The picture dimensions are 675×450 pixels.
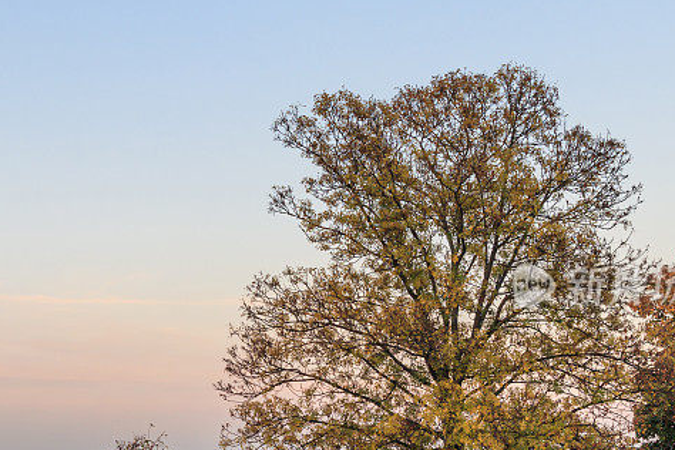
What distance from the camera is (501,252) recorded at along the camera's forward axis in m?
20.3

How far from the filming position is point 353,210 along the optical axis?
2042 cm

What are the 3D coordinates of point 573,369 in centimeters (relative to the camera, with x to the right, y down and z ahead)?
(454, 280, 1978)

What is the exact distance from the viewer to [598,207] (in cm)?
2065

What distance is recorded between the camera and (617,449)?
61.6ft

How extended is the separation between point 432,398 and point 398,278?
9.18 ft

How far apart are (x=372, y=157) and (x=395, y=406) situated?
492 centimetres

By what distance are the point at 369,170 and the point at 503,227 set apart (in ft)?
9.28

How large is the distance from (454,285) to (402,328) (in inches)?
56.5

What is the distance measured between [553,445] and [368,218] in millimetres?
5608

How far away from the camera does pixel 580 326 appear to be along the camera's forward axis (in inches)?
787

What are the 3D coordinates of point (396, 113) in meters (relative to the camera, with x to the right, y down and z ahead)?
(1.16, -2.22, 20.43)

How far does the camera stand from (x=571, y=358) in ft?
64.8

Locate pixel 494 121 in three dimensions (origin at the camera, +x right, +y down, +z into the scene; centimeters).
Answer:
(309, -203, 2040)

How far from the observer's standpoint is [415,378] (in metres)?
19.9

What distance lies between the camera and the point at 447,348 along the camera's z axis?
60.5 ft

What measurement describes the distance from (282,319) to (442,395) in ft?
11.4

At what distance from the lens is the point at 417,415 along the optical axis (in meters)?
19.1
